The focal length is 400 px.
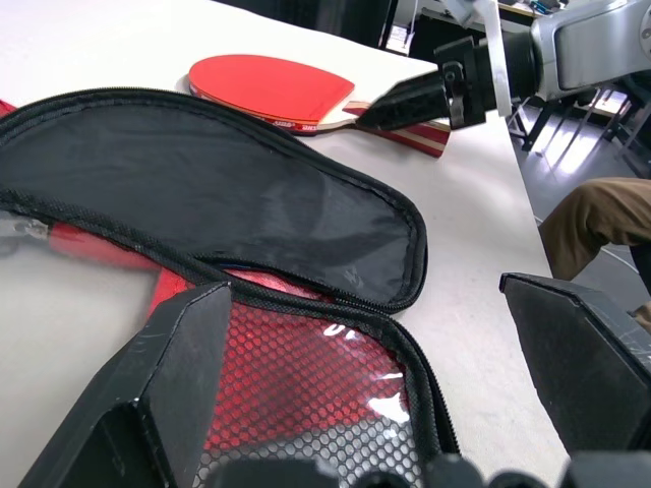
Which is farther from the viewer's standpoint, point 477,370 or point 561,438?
point 477,370

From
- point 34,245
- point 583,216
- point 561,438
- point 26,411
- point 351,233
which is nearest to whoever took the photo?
point 561,438

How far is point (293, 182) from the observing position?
0.849 ft

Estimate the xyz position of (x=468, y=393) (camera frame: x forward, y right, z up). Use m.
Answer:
(0.177, 0.063, -0.066)

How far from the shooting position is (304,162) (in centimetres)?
27.7

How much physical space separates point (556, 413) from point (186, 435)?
0.235ft

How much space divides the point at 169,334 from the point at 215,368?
0.074 feet

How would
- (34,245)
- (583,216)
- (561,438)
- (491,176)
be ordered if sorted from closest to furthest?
1. (561,438)
2. (34,245)
3. (491,176)
4. (583,216)

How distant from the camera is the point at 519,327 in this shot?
0.096 metres

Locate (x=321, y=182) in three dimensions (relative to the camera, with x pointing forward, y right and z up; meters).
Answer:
(0.265, -0.003, 0.042)

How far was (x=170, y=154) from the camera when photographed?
0.826ft

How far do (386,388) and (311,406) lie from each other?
0.110ft

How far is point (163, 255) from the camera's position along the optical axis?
0.179 m

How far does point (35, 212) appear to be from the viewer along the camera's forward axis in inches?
7.05

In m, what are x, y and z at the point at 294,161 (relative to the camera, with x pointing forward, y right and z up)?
(0.277, -0.023, 0.058)

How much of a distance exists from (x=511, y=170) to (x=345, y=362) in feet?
0.859

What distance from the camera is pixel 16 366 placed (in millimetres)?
145

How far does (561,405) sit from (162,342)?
7.6 centimetres

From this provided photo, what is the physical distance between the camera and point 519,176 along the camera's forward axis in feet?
1.127

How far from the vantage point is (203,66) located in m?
0.359

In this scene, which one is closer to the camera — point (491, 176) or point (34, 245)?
point (34, 245)

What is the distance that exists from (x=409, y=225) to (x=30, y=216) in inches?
7.96

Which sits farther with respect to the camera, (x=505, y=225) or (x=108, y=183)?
(x=505, y=225)
